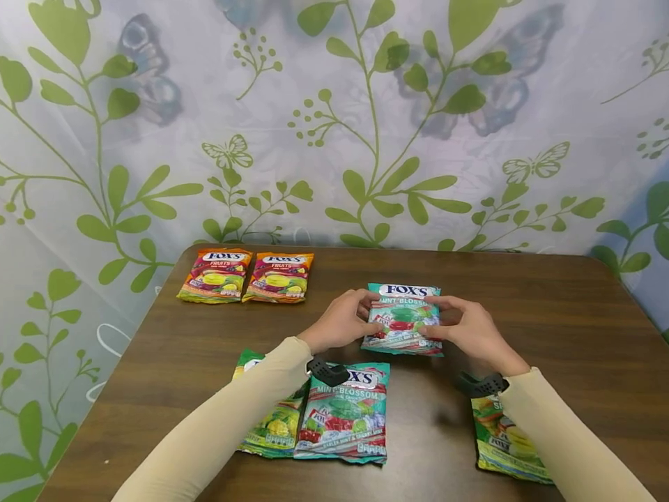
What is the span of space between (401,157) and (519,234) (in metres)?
0.38

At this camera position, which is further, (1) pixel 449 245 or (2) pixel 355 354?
(1) pixel 449 245

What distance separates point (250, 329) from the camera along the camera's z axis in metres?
0.65

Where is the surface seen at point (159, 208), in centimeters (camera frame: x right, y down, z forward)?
(-40.2, -10.8, 74.6)

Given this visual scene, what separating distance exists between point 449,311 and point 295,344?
11.50 inches

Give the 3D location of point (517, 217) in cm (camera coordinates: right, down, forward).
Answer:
(40.6, -8.2, 73.0)

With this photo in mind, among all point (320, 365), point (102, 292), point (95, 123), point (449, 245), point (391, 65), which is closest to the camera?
point (320, 365)

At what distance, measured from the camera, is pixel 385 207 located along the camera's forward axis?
726 millimetres

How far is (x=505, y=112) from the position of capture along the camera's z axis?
0.54 m

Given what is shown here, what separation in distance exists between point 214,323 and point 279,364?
28.2 centimetres

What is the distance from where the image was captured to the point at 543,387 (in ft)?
1.32

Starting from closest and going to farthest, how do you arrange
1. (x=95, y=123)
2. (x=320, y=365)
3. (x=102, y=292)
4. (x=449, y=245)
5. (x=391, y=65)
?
(x=320, y=365), (x=391, y=65), (x=95, y=123), (x=102, y=292), (x=449, y=245)

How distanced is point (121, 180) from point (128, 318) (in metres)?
0.33

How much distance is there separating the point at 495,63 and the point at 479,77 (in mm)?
27

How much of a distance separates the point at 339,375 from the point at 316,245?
0.47 metres

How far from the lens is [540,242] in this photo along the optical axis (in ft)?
2.58

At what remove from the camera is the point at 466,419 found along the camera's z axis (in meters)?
0.51

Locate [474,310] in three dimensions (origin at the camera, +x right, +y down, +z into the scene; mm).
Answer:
(212, 101, 497)

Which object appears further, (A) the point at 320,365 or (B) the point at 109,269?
(B) the point at 109,269

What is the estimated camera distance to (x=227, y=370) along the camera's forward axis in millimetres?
580

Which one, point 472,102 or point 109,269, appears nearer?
point 472,102

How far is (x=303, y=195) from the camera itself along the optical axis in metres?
0.76

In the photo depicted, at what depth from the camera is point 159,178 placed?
70.5 cm
